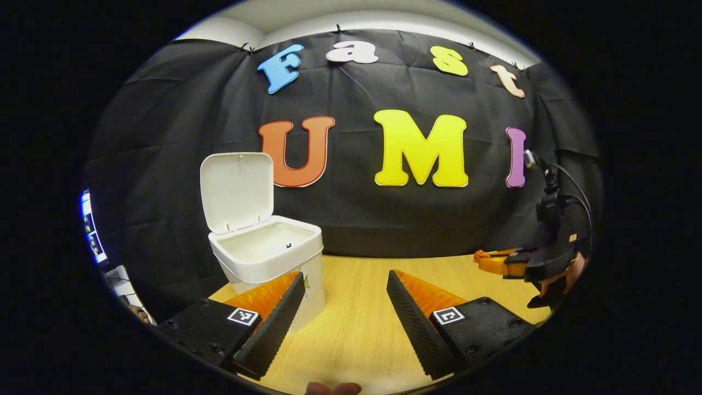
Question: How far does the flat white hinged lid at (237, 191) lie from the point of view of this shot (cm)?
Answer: 33.5 centimetres

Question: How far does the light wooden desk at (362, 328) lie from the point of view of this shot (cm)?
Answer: 32.3 centimetres

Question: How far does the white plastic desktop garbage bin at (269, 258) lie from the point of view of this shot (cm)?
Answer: 23.2 centimetres

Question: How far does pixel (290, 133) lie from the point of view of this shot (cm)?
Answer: 60.5 centimetres

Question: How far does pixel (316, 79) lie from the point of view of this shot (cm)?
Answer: 54.7 centimetres

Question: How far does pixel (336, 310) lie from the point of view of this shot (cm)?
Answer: 39.1 centimetres

